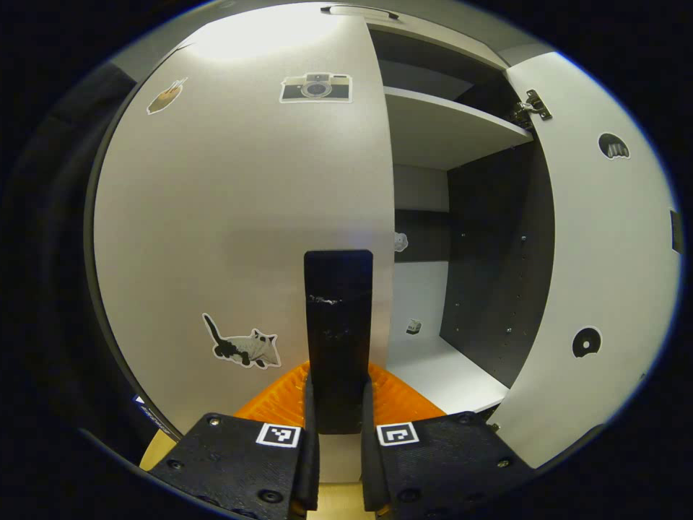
the spot at pixel (359, 304) to the back panel near (413, 326) dist: 427 millimeters
true distance the spot at pixel (515, 314) to the spot at pixel (229, 323): 370 millimeters
the back panel near (413, 326) observed depth: 471 millimeters
